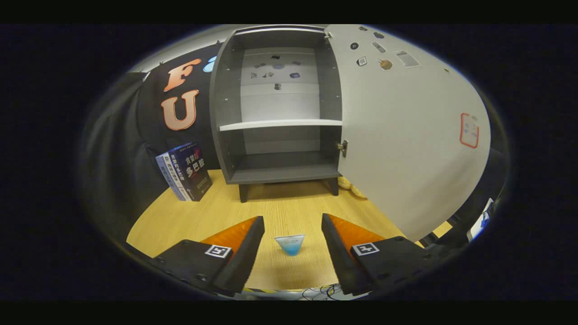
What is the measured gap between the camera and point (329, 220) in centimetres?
13.0

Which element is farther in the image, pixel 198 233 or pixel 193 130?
pixel 193 130

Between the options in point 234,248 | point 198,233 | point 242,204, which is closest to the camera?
point 234,248

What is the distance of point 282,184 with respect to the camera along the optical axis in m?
0.64

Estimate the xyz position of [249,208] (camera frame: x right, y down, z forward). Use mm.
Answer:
(-152, 165, 494)

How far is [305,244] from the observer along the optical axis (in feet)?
1.11

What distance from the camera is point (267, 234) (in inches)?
14.77

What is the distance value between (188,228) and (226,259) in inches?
18.45

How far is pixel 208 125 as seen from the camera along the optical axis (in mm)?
785

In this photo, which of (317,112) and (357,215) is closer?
(357,215)

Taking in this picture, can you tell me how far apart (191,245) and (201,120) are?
3.119 feet

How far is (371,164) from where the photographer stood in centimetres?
33.8

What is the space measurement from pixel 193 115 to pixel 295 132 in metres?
0.67

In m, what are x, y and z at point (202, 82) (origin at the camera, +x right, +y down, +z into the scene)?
(-0.562, -0.616, 0.638)

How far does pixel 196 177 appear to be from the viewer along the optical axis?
0.54 m

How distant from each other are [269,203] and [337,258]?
46.1 cm

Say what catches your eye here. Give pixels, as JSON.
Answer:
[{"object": "cabinet door", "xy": [406, 135]}, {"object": "dark blue book", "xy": [185, 171]}, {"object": "small blue cup", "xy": [290, 244]}, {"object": "pale wooden table", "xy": [289, 210]}, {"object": "light shelf", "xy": [280, 124]}]

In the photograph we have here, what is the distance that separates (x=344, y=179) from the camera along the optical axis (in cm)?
57.5
